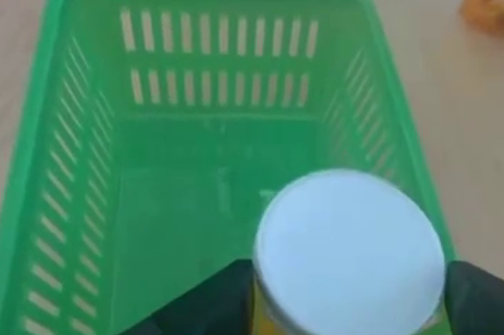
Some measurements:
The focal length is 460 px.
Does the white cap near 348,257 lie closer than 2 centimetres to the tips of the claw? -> Yes.
